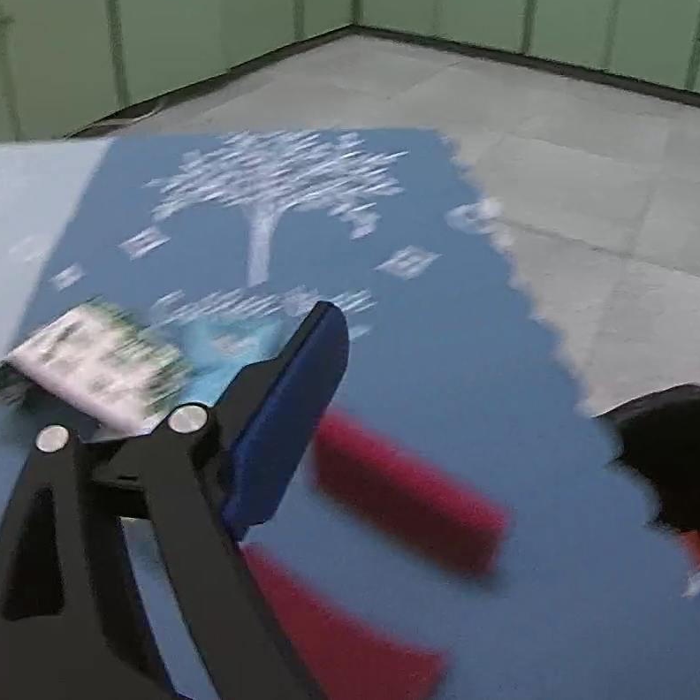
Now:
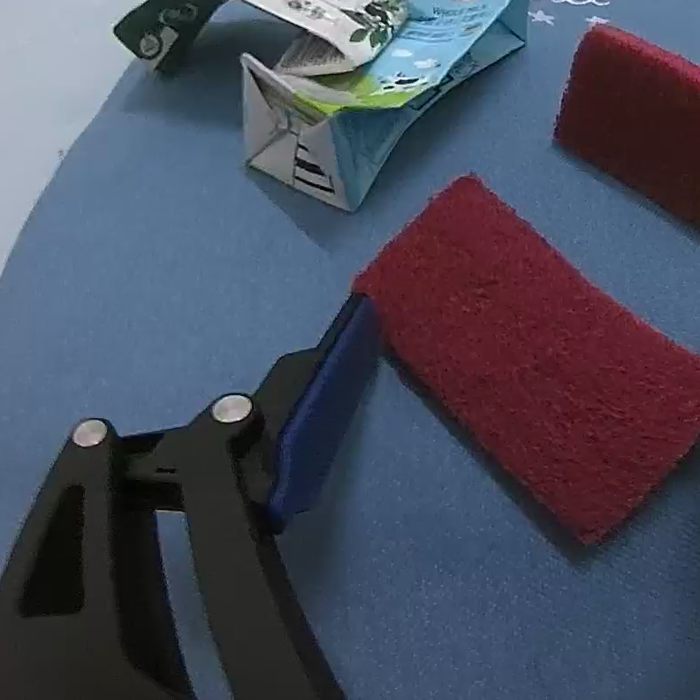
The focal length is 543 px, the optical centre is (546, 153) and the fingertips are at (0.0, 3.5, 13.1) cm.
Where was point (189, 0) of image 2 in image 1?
[22, 377]
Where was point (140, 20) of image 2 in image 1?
out of view
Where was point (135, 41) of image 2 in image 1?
out of view
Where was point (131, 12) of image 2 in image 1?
out of view
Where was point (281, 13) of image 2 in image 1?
[87, 400]
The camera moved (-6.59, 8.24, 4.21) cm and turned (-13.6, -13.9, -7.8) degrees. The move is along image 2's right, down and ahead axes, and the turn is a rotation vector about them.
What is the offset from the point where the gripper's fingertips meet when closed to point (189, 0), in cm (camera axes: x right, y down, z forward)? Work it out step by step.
Same point in image 1: (22, 377)
Lens distortion: too large to triangulate
Depth by eye: about 16.8 cm
Right of the camera: about -13.6 cm
Down from the camera: about -5.8 cm
Offset = (right, down, depth) - fingertips = (-13.6, -5.8, 16.8) - (0.0, 3.5, 13.1) = (-13.6, -9.3, 3.7) cm
Between the fingers? no
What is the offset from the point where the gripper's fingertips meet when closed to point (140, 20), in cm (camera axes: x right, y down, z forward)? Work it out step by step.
Same point in image 1: out of view, so can't triangulate
Depth by eye: about 16.1 cm
Right of the camera: about -15.6 cm
Down from the camera: about -5.1 cm
Offset = (right, down, depth) - fingertips = (-15.6, -5.1, 16.1) - (0.0, 3.5, 13.1) = (-15.6, -8.6, 3.0) cm
Between the fingers? no
